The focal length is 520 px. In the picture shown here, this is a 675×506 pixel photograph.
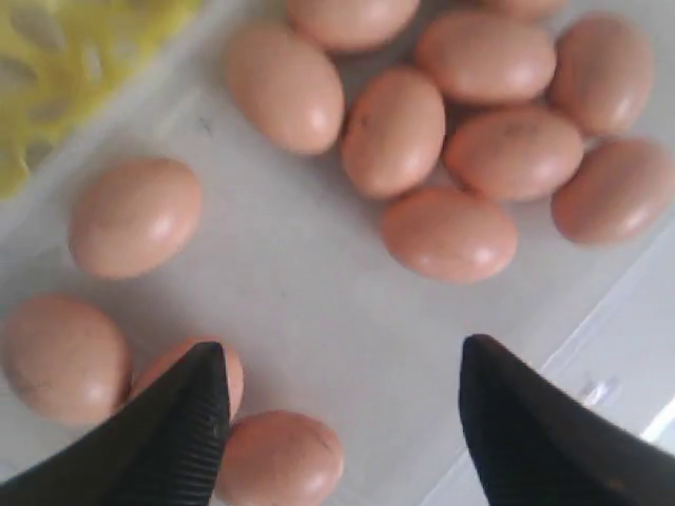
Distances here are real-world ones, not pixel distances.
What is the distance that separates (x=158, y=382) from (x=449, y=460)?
0.695ft

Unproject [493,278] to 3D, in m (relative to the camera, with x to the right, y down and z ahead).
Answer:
(0.079, 0.023, 0.260)

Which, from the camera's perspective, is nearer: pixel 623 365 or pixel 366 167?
pixel 366 167

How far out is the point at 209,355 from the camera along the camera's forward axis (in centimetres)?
10.7

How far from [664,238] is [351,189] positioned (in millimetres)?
166

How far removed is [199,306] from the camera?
0.797 feet

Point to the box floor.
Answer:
[315, 307]

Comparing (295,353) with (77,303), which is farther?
(295,353)

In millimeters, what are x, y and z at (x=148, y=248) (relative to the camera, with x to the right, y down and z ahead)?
(-71, 6, 199)

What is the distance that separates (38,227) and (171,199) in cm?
7.2

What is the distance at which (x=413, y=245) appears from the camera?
20.5 cm

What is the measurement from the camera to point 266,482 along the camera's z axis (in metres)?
0.201

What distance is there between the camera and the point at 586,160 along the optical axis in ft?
0.732

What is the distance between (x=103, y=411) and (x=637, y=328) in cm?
26.0

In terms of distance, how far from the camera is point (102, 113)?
20.5 centimetres

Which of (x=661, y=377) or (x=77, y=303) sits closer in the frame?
(x=77, y=303)

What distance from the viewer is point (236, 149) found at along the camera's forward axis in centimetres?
24.2

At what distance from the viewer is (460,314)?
26.0 centimetres
